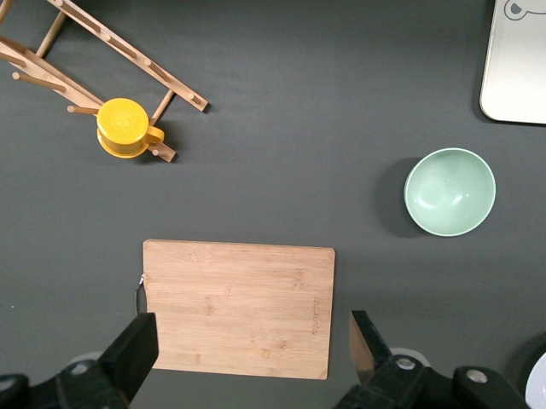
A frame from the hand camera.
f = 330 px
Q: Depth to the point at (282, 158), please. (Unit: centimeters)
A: 56.1 cm, roughly.
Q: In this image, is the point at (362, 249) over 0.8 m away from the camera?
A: No
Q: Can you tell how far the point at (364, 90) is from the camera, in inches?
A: The point at (364, 90) sits about 21.3 in away.
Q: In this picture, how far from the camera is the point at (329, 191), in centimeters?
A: 56.3 cm, roughly.
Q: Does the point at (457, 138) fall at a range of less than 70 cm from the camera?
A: Yes
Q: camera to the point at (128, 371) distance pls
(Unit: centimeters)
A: About 12.2 cm from the camera.
